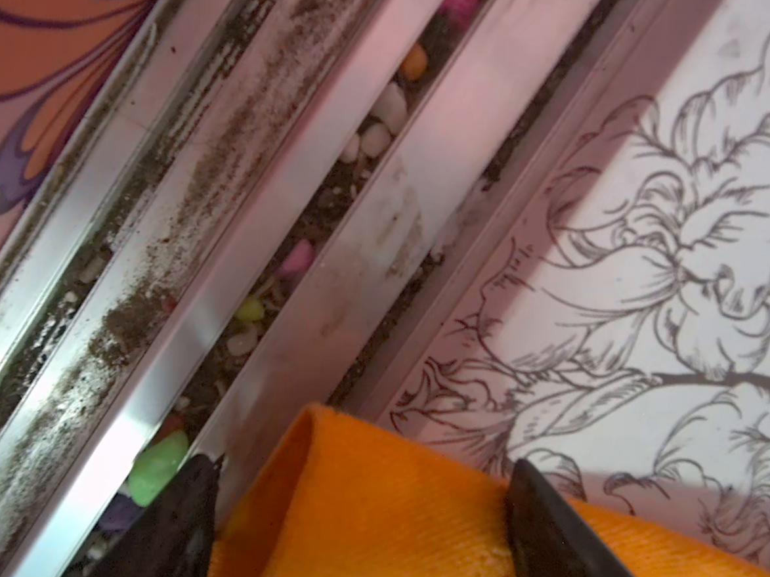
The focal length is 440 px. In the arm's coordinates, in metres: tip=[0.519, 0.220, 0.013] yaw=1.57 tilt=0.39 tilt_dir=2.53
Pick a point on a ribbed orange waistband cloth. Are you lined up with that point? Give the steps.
Ribbed orange waistband cloth: pixel (363, 537)
Going straight down, the gripper lands at: (362, 482)
Gap right in the image ≈ -0.004 m
Gap up in the image ≈ 0.003 m
Image right, in the arm's axes = (cos(yaw), sin(yaw)) = (cos(1.57), sin(1.57)) = (0.001, 1.000)
Image up, in the arm's axes = (-sin(yaw), cos(yaw)) = (-1.000, 0.001)
Move = gap right × image right + gap up × image up = -0.004 × (0.001, 1.000) + 0.003 × (-1.000, 0.001) = (-0.003, -0.004) m
Target = tip + move = (0.519, 0.220) + (-0.003, -0.004) = (0.516, 0.216) m
Distance to move = √((-0.003)² + (-0.004)²) = 0.005 m
Lined up (within 0.02 m)? 0.005 < 0.02, so yes
